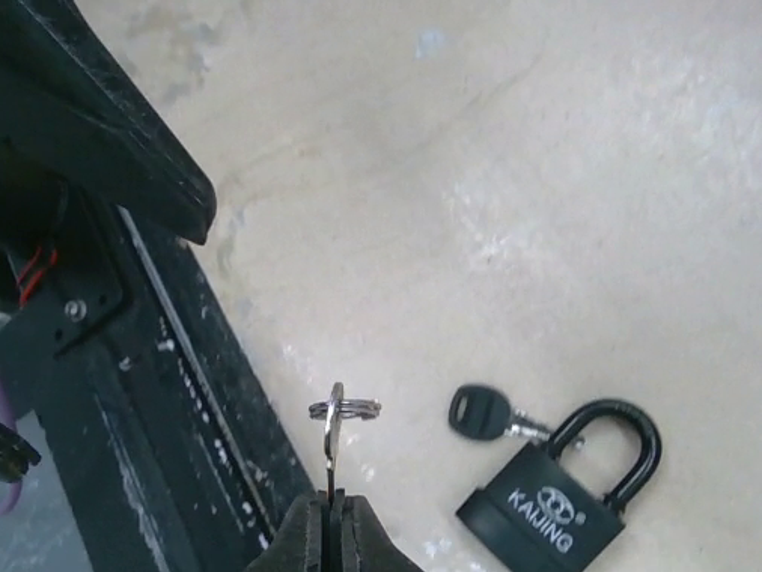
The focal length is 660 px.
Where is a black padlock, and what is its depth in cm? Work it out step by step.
Position in the image: (541, 523)
Opposite edges: (502, 560), (647, 415)
Apparent span = sqrt((647 - 502)**2 + (560 - 415)**2) = 205 px
True span ~ 8.7 cm
Depth = focal length * true span / apparent span = 660 * 8.7 / 205 = 28.0 cm
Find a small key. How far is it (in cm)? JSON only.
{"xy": [484, 417], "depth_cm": 30.9}
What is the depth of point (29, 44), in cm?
11.6
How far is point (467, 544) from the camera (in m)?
0.310
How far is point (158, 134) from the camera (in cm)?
12.8
